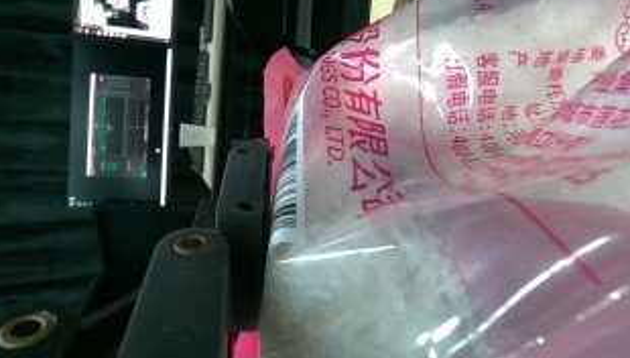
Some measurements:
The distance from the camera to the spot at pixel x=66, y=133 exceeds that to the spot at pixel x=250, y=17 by 0.7 metres.
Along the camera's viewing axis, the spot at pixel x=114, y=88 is 1.6 metres out.
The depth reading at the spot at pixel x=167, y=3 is 1.7 metres.
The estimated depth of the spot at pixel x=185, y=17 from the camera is 1.8 metres.
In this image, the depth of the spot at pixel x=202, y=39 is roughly 1.6 metres.
